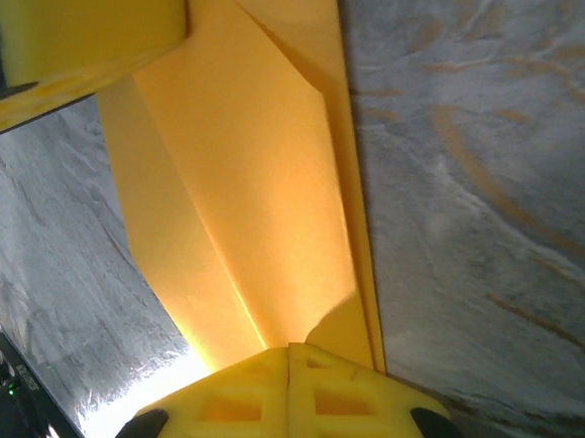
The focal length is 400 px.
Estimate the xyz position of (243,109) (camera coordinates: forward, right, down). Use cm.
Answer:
(8.1, -1.0, -2.3)

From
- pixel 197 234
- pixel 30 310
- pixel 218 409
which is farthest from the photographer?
pixel 30 310

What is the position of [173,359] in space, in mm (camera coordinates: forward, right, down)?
(143, -43, 52)

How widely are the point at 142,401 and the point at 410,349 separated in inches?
5.84

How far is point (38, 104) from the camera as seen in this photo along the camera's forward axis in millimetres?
88

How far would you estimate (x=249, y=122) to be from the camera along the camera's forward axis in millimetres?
81

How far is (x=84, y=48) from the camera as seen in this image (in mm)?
69

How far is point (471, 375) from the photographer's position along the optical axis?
67mm

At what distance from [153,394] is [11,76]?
14.2cm

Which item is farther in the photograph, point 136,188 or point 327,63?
point 136,188

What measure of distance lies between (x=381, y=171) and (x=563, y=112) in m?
0.03

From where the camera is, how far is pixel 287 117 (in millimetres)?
74

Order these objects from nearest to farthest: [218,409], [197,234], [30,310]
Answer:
[218,409], [197,234], [30,310]

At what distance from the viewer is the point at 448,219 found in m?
0.06

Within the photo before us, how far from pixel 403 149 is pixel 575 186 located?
2.4 centimetres

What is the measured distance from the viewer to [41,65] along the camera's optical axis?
0.211 feet

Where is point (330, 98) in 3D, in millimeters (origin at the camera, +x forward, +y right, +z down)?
(68, 7, -21)

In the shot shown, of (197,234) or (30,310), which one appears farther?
(30,310)

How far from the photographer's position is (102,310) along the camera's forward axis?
0.18m

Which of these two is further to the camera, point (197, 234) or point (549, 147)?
point (197, 234)

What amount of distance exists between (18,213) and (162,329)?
0.514ft

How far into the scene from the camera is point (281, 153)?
0.08 meters
